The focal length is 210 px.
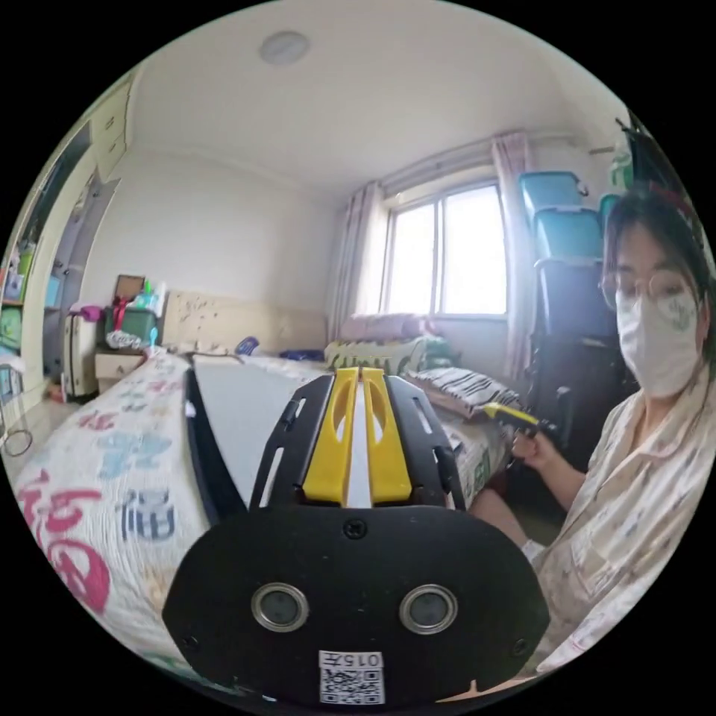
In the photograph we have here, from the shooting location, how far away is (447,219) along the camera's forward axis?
7.948 feet

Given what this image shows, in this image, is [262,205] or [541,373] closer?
[541,373]

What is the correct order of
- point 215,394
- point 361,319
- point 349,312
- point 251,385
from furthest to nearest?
point 349,312 → point 361,319 → point 251,385 → point 215,394

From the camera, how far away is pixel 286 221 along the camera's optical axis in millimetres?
2962

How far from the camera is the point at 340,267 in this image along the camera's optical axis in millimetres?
3298

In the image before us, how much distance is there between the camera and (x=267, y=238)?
282.6 centimetres

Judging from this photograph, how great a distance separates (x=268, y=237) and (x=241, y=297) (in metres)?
1.098

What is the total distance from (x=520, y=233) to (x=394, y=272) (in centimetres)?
197.9

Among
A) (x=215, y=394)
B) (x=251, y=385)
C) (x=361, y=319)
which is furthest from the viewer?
(x=361, y=319)

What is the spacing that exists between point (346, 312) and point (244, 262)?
5.843 ft

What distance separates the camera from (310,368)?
2158mm

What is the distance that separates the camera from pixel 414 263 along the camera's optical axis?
285.9 cm

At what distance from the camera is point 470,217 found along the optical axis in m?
2.166

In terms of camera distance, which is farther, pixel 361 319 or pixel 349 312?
pixel 349 312

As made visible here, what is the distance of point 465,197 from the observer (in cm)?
220.5

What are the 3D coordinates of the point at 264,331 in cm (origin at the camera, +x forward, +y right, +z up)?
(301.8, -150.8, 53.7)

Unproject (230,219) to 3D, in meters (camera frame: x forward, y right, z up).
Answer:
(2.371, -2.023, 2.244)

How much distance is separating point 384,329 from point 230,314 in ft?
7.399

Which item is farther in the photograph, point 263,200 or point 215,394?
point 263,200

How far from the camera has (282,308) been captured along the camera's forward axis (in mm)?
3186

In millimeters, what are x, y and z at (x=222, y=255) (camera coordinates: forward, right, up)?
(2438, -2052, 1630)

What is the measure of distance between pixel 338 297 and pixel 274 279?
1100 mm

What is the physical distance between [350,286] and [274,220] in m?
1.790
